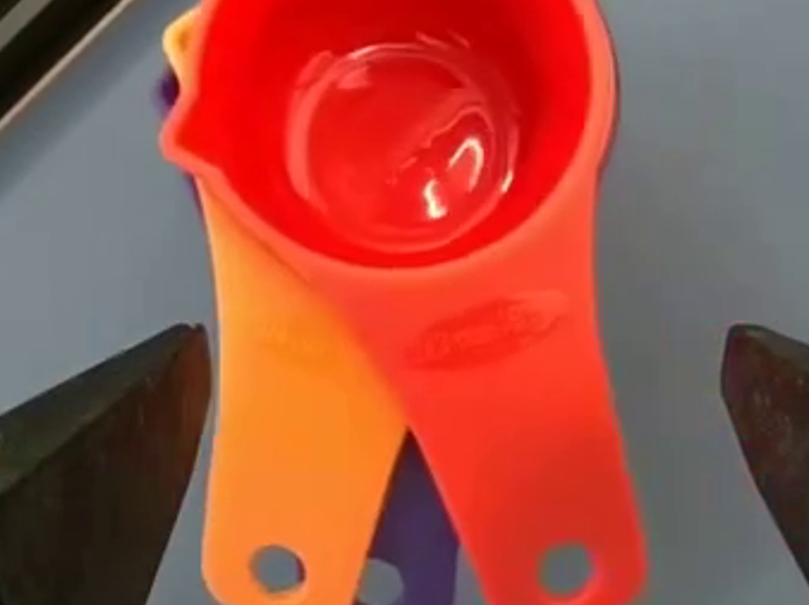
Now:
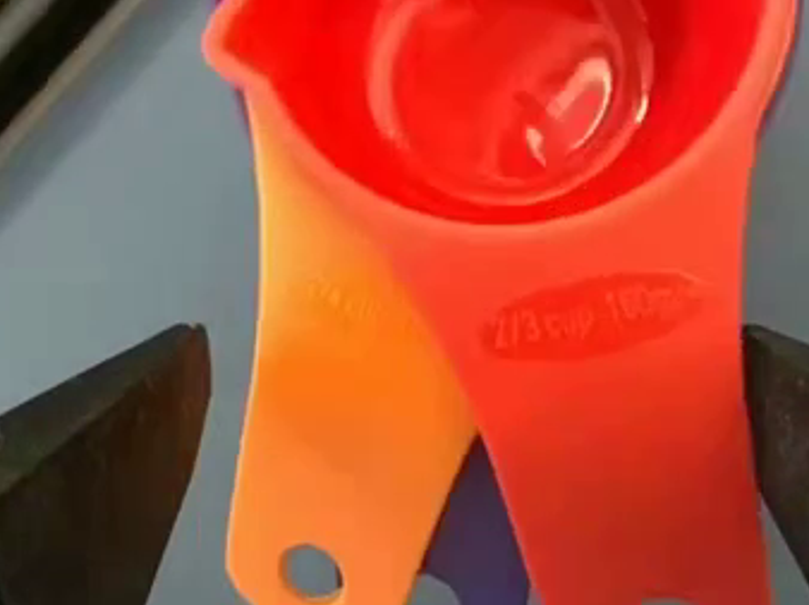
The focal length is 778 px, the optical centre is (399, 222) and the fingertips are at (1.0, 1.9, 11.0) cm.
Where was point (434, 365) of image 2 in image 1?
[368, 380]
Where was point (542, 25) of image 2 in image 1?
[427, 102]
